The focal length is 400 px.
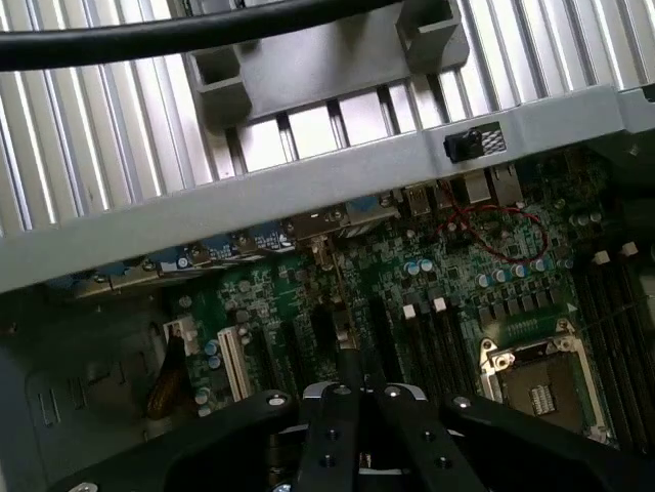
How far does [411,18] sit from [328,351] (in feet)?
0.78

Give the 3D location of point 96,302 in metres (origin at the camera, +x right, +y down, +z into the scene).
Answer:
(-0.114, 0.026, 0.199)

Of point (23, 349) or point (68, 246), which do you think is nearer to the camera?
point (68, 246)

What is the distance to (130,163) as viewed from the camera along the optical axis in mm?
296

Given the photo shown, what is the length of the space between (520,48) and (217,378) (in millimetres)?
333

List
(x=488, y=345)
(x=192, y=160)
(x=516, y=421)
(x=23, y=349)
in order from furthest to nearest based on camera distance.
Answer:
(x=192, y=160), (x=488, y=345), (x=23, y=349), (x=516, y=421)

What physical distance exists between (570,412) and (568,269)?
0.10 metres

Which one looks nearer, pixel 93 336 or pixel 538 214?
pixel 93 336

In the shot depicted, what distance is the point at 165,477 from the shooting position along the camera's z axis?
74 mm

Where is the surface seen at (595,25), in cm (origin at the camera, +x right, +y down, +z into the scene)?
(21.0, -17.7, 31.2)

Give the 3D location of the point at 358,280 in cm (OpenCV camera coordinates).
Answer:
(2.2, 2.0, 27.9)

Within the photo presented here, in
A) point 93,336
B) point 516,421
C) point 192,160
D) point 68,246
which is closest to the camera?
point 516,421

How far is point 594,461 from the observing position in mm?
77

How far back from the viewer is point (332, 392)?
11.2 cm

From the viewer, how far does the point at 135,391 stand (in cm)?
21.9

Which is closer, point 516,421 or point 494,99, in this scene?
point 516,421

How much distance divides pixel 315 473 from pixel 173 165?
27.2 centimetres

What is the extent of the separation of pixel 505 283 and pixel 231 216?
0.721ft

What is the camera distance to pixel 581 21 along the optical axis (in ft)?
1.02

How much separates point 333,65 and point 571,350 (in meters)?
0.27

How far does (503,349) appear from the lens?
0.907ft

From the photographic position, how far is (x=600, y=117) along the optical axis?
131 millimetres

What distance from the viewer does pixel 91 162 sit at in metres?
0.29
